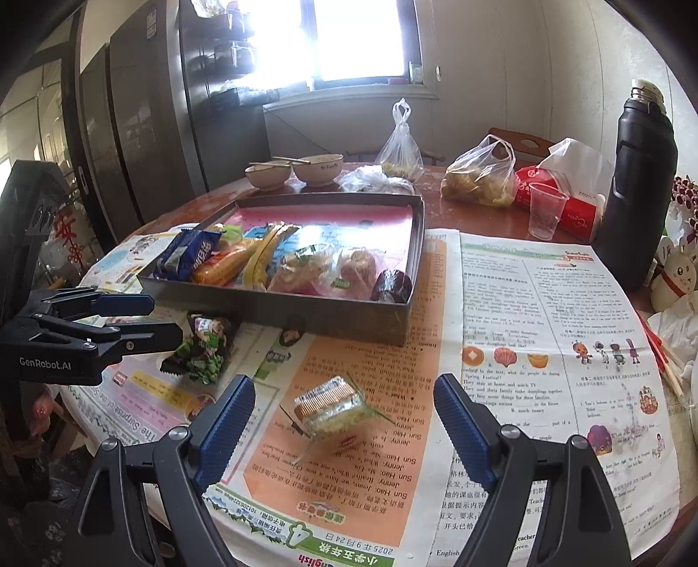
Which is more close to camera, point x=342, y=520 or point x=319, y=232? point x=342, y=520
How far would I have to move to get from point x=319, y=232 to point x=178, y=104 in a straight line (mm)? 933 mm
Is point x=527, y=176 farther from the camera than point x=396, y=351, or is it the other way around? point x=527, y=176
How much farther from the viewer is point x=443, y=114 than point x=178, y=104 (mm)? 372 mm
distance from camera to point x=378, y=244 (mm)? 291 mm
What's the 3D distance point x=396, y=351 to point x=378, y=244 (mm)? 141 mm
